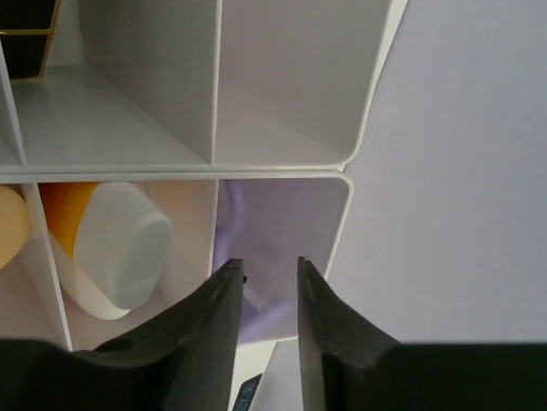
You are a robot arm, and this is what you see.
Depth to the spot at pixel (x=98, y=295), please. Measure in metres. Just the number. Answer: 0.181
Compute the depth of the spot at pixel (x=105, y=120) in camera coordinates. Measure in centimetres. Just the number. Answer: 15.6
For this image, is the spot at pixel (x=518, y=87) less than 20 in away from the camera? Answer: yes
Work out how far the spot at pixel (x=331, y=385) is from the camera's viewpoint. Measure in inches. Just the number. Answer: 1.8
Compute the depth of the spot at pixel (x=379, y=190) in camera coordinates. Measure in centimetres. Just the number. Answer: 38.0
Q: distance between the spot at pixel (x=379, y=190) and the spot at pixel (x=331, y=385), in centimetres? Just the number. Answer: 34.7
